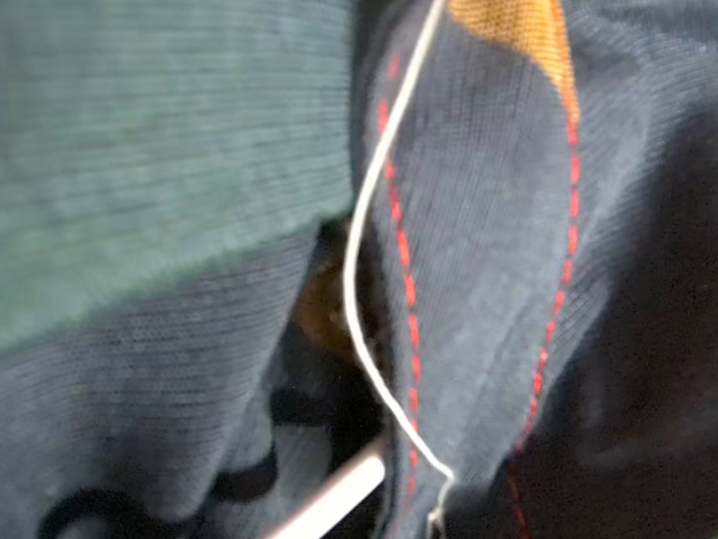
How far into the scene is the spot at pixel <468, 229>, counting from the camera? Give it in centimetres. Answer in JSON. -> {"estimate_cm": 8.5}
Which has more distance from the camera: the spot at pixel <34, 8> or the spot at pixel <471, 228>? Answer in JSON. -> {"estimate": "spot at pixel <471, 228>"}
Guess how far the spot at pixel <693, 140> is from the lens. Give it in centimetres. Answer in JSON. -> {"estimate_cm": 9.6}
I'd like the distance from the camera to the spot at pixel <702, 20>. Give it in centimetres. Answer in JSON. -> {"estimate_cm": 9.2}
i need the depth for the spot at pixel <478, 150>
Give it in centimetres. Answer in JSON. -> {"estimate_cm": 8.2}
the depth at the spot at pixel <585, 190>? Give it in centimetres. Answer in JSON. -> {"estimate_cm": 9.1}
